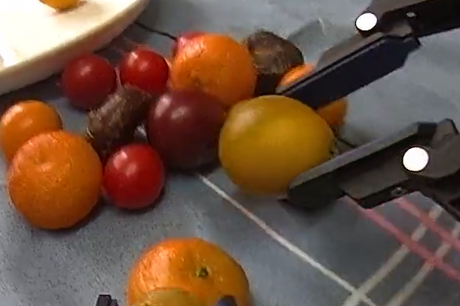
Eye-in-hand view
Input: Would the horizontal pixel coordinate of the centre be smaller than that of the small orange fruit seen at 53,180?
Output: no
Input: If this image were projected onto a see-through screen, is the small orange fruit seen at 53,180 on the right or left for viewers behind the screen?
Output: right
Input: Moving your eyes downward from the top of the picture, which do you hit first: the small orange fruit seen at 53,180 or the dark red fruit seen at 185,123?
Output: the dark red fruit
